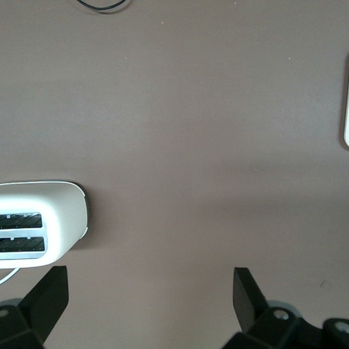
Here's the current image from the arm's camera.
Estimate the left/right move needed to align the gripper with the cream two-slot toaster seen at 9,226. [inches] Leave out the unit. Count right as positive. -11.0
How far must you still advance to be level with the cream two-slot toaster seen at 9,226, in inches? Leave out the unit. 13.5
